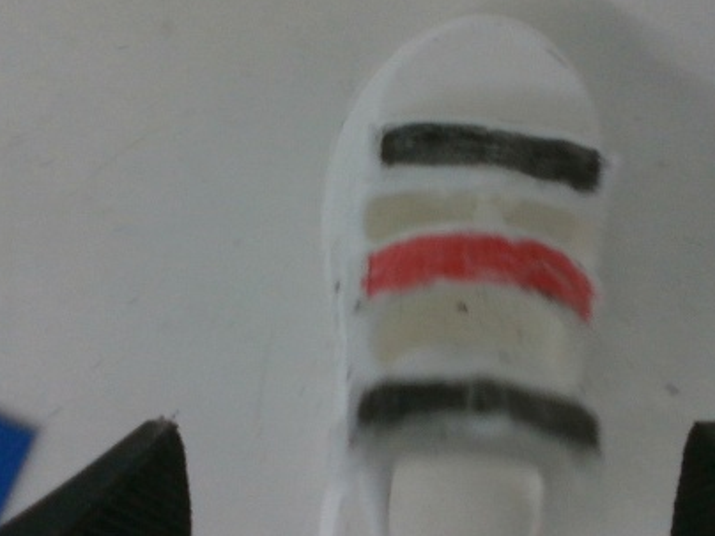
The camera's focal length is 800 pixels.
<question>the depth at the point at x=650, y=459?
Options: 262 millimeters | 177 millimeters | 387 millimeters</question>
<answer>177 millimeters</answer>
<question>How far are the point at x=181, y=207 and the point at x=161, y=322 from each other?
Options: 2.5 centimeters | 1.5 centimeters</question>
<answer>2.5 centimeters</answer>
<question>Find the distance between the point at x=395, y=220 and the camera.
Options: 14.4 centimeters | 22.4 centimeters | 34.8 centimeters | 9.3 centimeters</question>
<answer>14.4 centimeters</answer>
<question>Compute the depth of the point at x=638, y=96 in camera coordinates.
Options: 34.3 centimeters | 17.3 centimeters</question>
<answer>17.3 centimeters</answer>
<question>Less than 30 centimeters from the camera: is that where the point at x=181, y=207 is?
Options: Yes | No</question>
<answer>Yes</answer>
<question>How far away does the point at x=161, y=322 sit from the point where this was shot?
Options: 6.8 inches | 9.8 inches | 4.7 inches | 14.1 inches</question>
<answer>6.8 inches</answer>
